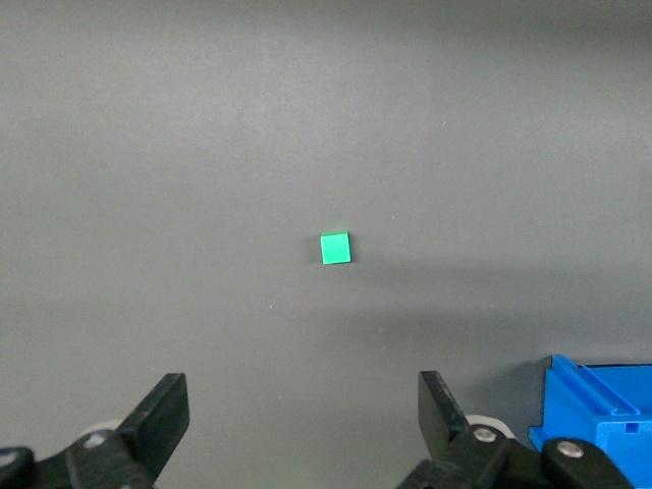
**Estimate the distance from the camera to the point at [555, 392]. Use cm. No need to be exact. Use a full sentence.**
The scene depth at the point at [555, 392] is 53 cm.

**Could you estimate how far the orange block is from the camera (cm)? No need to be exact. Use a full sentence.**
I'd need a view that shows the orange block, and this one doesn't.

**Point to a green cube.**
[335, 248]

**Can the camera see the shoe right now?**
No.

**Could you estimate how far the point at [380, 202] is from the camera (cm)? No need to be exact. Use a full sentence.**
In camera coordinates, the point at [380, 202] has a depth of 52 cm.

